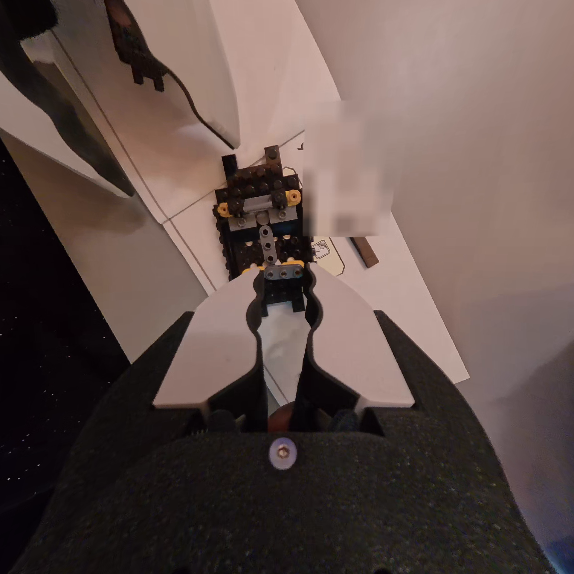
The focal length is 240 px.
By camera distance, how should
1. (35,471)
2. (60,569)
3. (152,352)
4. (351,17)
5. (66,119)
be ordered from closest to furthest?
(60,569)
(152,352)
(66,119)
(351,17)
(35,471)

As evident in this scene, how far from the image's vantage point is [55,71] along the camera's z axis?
0.14m

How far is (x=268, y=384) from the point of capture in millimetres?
177

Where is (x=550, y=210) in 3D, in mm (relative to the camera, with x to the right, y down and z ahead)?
(154, -45, 141)

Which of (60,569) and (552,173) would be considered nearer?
(60,569)

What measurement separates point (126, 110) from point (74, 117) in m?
0.05

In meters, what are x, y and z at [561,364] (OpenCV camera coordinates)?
(0.184, 0.052, 0.161)

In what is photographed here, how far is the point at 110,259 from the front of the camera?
16.4cm

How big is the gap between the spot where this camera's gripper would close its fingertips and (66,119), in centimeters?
11.7

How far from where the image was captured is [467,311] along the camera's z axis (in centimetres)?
15.7

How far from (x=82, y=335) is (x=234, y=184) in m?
0.18

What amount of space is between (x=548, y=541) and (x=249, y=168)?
36.5 centimetres

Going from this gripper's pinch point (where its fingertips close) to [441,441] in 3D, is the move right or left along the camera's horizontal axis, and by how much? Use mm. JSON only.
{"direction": "right", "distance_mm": 36}

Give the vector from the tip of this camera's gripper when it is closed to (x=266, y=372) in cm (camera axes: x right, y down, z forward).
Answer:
(-1.4, 7.2, 3.1)

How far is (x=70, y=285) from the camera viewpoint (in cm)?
18.5

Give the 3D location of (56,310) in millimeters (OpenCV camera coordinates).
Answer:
(-179, 18, 187)

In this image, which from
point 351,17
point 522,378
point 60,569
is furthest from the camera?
point 522,378

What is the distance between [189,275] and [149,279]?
2.9 centimetres

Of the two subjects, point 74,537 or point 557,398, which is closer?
point 74,537

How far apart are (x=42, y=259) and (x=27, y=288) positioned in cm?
2.5

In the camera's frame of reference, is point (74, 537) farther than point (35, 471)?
No

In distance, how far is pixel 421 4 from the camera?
0.12m

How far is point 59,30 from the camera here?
13.4 cm

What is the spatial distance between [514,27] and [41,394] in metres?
0.40

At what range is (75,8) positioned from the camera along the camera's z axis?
13.2 centimetres

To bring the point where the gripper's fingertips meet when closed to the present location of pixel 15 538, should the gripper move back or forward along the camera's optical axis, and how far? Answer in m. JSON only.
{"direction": "forward", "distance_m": 0.095}

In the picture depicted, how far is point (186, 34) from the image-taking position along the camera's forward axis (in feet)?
0.26
